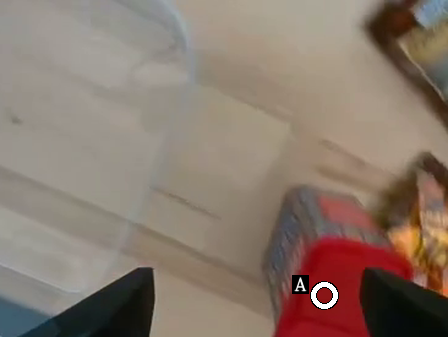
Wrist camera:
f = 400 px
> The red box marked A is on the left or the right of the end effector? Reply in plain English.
The answer is right.
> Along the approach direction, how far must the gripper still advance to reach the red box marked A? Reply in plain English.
0.055 m from the fingertips.
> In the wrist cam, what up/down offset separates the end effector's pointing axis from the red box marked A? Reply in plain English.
0.040 m down.
